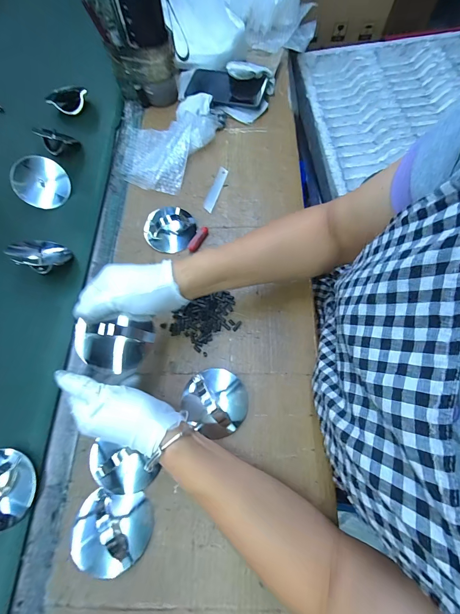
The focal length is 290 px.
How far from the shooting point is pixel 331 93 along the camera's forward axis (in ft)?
2.495

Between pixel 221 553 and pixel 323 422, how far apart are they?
0.187 meters

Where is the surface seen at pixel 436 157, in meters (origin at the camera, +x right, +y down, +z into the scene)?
(0.147, -0.107, 0.209)

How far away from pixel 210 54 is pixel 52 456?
76.0cm

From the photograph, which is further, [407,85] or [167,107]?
[407,85]

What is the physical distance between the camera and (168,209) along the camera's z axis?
50.6 cm

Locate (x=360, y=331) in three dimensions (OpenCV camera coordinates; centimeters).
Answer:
(9.9, 1.9, 22.3)

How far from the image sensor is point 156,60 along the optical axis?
0.546 meters

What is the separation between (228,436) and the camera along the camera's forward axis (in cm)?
36.8

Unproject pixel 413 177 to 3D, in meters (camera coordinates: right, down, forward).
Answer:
(0.141, -0.100, 0.225)

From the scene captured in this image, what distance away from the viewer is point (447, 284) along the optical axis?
0.173m

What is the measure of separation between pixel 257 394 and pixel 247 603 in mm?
210

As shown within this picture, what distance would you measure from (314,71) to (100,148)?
60.0 centimetres

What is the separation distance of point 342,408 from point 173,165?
47.8cm

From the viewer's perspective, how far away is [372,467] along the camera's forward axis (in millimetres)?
200

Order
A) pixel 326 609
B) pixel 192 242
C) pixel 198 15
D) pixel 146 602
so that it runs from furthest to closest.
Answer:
pixel 198 15
pixel 192 242
pixel 146 602
pixel 326 609

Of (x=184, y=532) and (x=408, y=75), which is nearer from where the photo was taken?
(x=184, y=532)

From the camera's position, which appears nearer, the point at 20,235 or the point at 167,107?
the point at 20,235

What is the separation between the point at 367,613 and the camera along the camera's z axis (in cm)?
21.8

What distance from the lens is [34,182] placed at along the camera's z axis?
507mm

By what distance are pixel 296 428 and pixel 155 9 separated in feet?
2.262

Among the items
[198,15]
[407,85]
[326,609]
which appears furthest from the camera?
[407,85]

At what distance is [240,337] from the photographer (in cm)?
41.8
